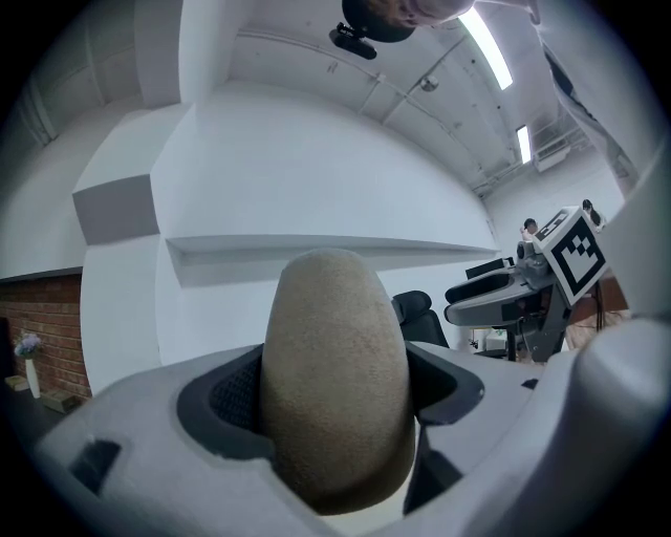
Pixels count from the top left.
the spot at pixel 462,309 z distance from camera: 6 inches.
the spot at pixel 374,266 observed depth: 40 inches.
farther target (the spot at pixel 447,150, the spot at pixel 408,190): The spot at pixel 447,150.
the spot at pixel 404,191 vs the spot at pixel 471,254 nearer: The spot at pixel 404,191.
lens-to-spot at pixel 322,211 distance: 29 inches.
